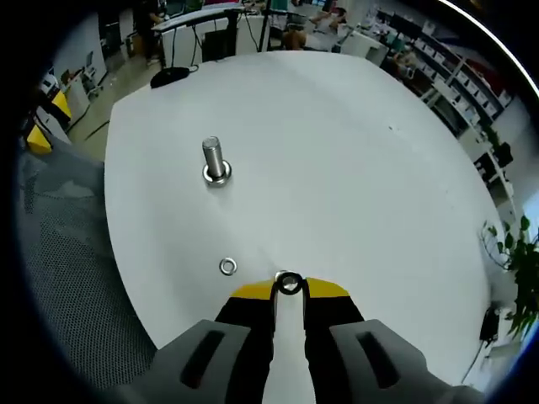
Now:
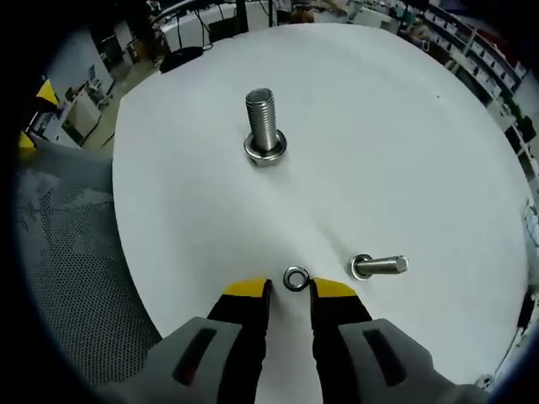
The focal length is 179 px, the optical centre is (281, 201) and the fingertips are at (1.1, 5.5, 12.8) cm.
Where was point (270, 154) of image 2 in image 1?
[220, 179]
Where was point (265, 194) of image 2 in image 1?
[214, 210]
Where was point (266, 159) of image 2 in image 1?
[216, 182]
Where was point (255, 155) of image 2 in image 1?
[209, 179]
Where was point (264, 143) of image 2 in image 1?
[215, 172]
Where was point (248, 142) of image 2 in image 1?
[205, 169]
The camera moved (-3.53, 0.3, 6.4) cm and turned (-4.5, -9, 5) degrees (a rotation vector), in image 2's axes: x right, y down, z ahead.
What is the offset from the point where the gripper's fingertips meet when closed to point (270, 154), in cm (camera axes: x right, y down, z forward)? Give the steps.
Same point in image 1: (220, 179)
Lens distortion: too large to triangulate
Depth by eye ≈ 14.7 cm
Right of the camera = (x - centre x) · depth / focal length = (270 - 281) · 14.7 / 179 = -0.9 cm
Down from the camera = (y - centre y) · depth / focal length = (154 - 201) · 14.7 / 179 = -3.9 cm
From the fingertips = (right, down, depth) - fingertips = (-0.9, -3.9, 14.7) - (1.1, 5.5, 12.8) = (-2.0, -9.4, 1.9) cm
Between the fingers? no
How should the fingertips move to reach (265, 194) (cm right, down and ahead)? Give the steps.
Same point in image 1: (214, 210)
Lens distortion: too large to triangulate
Depth by eye ≈ 15.1 cm
Right of the camera = (x - centre x) · depth / focal length = (265 - 281) · 15.1 / 179 = -1.3 cm
Down from the camera = (y - centre y) · depth / focal length = (194 - 201) · 15.1 / 179 = -0.6 cm
From the fingertips = (right, down, depth) - fingertips = (-1.3, -0.6, 15.1) - (1.1, 5.5, 12.8) = (-2.4, -6.1, 2.3) cm
Between the fingers? no
